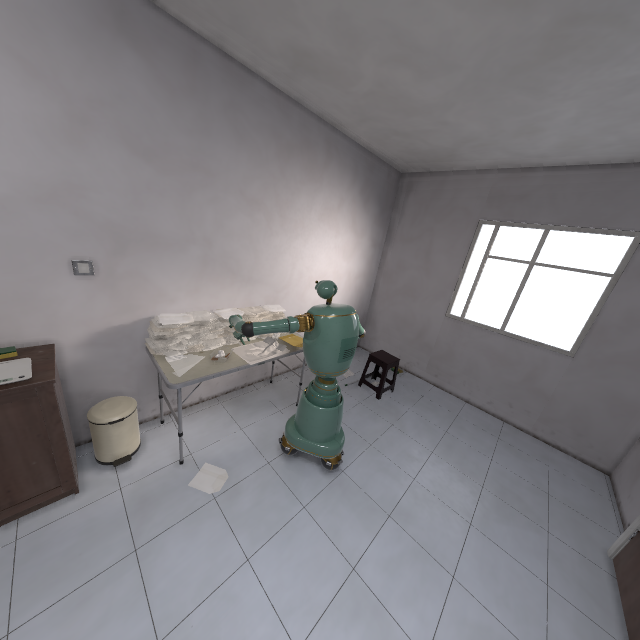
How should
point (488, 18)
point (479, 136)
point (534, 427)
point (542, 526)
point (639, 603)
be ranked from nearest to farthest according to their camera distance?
point (488, 18) < point (639, 603) < point (542, 526) < point (479, 136) < point (534, 427)

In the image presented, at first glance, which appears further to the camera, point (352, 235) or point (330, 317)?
point (352, 235)

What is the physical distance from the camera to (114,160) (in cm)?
131.3

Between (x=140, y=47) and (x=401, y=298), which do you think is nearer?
(x=140, y=47)

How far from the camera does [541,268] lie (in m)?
2.412

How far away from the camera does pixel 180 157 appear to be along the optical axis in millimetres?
1509

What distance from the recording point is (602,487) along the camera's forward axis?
2091mm

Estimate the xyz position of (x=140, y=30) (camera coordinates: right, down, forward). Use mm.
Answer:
(-915, -1475, 1220)

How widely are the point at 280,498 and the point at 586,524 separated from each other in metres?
2.233

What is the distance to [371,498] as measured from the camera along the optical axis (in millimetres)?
1663

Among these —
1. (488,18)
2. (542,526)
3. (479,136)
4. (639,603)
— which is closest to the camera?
(488,18)

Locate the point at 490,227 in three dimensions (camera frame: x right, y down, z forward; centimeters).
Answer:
(228.4, -123.9, 320.7)

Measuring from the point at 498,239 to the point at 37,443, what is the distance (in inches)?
155.03

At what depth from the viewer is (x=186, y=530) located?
132.3cm

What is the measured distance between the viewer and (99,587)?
107.8 cm

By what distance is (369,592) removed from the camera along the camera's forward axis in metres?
1.211

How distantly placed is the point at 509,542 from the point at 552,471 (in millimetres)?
1084

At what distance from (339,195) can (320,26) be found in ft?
4.579

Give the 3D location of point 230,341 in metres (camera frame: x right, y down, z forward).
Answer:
(-0.723, 0.174, 1.933)

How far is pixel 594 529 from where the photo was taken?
1.720m

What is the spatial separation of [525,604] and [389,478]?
0.845m

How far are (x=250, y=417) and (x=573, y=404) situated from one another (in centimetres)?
310.5

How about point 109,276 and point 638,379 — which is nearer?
point 109,276
